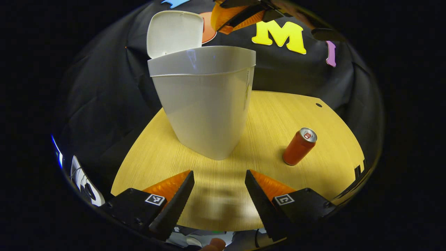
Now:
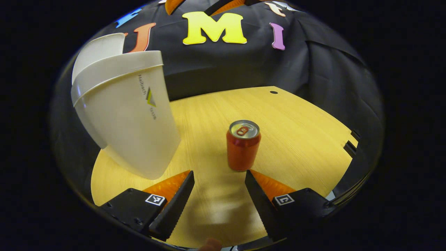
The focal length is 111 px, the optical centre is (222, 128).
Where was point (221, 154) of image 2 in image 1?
[277, 148]
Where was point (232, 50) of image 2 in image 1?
[292, 57]
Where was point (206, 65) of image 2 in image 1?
[269, 65]
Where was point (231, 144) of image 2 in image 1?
[297, 142]
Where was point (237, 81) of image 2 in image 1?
[291, 86]
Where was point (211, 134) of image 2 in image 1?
[270, 129]
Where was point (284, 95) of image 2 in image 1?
[326, 110]
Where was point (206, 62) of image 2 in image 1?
[270, 63]
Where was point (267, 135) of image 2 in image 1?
hidden
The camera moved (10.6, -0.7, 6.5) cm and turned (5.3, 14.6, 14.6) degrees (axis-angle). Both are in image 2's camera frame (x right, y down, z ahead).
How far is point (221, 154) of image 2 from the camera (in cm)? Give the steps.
In image 1: (277, 148)
Lens distortion: too large to triangulate
Depth ≈ 26.5 cm
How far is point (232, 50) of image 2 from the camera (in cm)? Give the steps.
In image 1: (292, 57)
Lens distortion: too large to triangulate
Depth ≈ 44.6 cm
